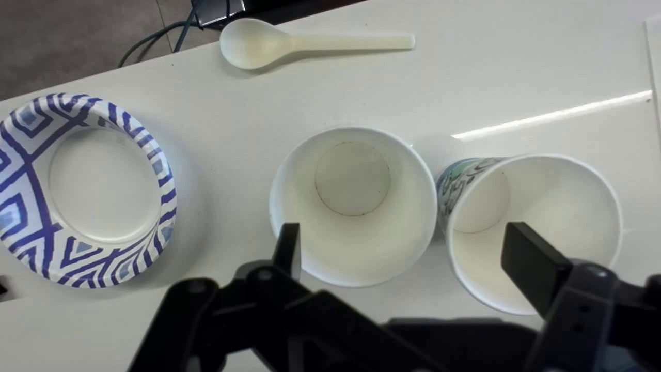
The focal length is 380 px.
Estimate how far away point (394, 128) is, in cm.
30.0
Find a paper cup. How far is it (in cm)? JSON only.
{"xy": [538, 189], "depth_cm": 26.9}
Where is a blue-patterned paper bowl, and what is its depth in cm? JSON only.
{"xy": [88, 194], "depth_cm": 32.2}
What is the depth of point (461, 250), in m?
0.26
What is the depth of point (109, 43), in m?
1.07
